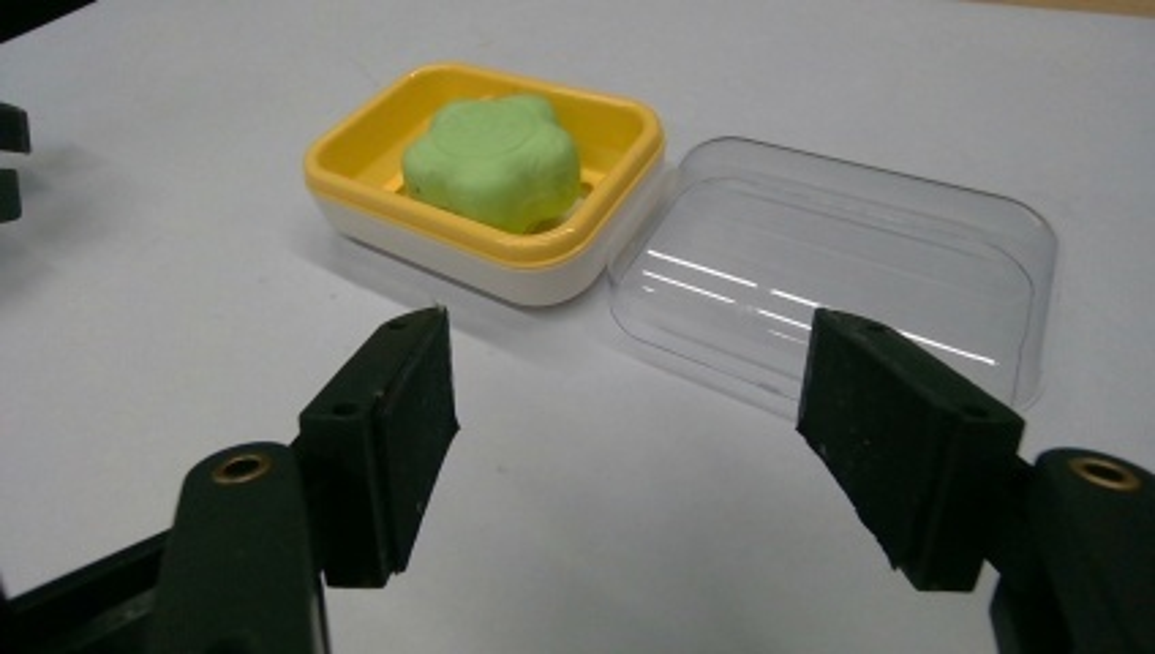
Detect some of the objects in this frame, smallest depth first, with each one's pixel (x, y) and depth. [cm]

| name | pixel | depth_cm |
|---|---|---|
| green flower-shaped soap | [508, 164] | 20.2 |
| clear plastic lid | [725, 282] | 21.6 |
| yellow and white container | [352, 170] | 25.1 |

